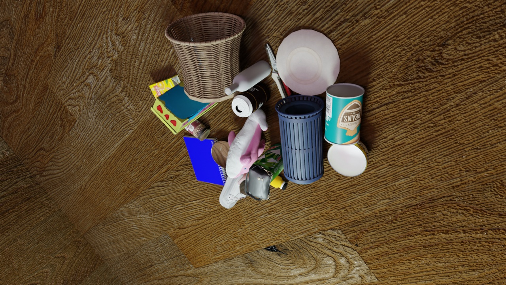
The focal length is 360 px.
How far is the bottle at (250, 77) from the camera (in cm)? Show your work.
Edges: (225, 93), (269, 64)
True span across the view ≈ 15.3 cm
Apparent span = sqrt((269 - 225)^2 + (93 - 64)^2) = 53 px
Distance from the camera = focal length * true span / apparent span = 360 * 15.3 / 53 = 103.9 cm
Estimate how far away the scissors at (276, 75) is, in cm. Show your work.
Edges: (265, 44), (288, 96)
True span across the view ≈ 17.0 cm
Apparent span = sqrt((288 - 265)^2 + (96 - 44)^2) = 57 px
Distance from the camera = focal length * true span / apparent span = 360 * 17.0 / 57 = 107.4 cm
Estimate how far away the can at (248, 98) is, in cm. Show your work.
Edges: (234, 112), (268, 87)
True span across the view ≈ 13.2 cm
Apparent span = sqrt((268 - 234)^2 + (112 - 87)^2) = 42 px
Distance from the camera = focal length * true span / apparent span = 360 * 13.2 / 42 = 113.1 cm
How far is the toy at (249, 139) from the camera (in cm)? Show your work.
Edges: (266, 115), (226, 174)
True span across the view ≈ 23.5 cm
Apparent span = sqrt((266 - 226)^2 + (174 - 115)^2) = 71 px
Distance from the camera = focal length * true span / apparent span = 360 * 23.5 / 71 = 119.2 cm
